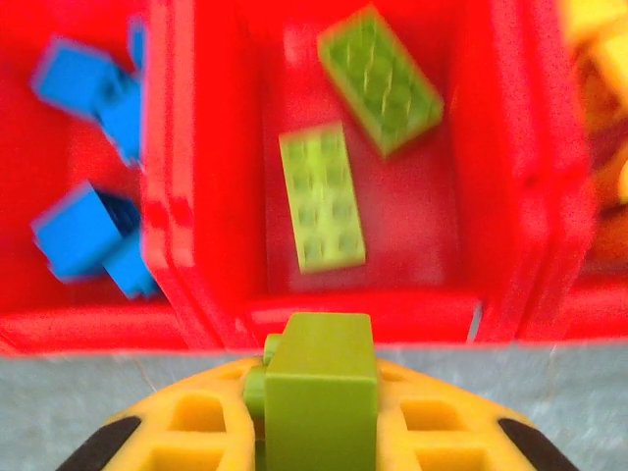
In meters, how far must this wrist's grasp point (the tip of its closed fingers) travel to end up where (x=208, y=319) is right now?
0.073

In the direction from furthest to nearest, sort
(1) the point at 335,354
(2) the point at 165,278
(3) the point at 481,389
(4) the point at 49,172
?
(4) the point at 49,172 → (3) the point at 481,389 → (2) the point at 165,278 → (1) the point at 335,354

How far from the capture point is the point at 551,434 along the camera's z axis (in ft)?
0.574

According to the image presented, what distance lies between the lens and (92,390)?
21.3 centimetres

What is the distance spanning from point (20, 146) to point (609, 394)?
1.031 ft

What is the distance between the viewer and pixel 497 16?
0.122 meters

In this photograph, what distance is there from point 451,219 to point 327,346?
138mm

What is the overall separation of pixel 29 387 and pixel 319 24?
26.2cm

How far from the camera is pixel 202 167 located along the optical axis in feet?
0.456

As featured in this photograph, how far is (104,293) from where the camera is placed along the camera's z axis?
0.699 ft

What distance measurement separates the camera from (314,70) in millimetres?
209

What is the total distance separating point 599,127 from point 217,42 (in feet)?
0.565

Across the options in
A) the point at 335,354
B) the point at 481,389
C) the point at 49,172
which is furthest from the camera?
the point at 49,172

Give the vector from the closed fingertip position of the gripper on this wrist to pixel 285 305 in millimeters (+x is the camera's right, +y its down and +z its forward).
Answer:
(-14, -5, 63)

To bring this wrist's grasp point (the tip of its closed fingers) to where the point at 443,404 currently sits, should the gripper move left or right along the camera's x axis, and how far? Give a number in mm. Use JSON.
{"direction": "right", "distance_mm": 22}

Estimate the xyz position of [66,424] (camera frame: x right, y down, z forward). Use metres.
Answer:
(-0.142, 0.108, 0.214)

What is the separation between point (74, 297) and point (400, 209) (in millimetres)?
188

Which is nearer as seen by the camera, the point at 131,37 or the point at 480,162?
the point at 480,162

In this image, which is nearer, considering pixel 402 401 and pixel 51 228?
pixel 402 401

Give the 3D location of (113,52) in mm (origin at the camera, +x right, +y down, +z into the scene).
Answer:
(-115, -101, 213)

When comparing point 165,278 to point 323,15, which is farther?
point 323,15

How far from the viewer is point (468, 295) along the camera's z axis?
14.5 centimetres

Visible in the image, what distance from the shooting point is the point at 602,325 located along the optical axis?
0.141m

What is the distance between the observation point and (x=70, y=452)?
0.211 meters

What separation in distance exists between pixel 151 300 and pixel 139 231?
38 millimetres

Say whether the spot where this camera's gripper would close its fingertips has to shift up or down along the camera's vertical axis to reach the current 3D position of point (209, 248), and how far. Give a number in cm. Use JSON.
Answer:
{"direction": "up", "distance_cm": 2.9}

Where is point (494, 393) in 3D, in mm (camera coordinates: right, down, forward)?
(84, 77, 181)
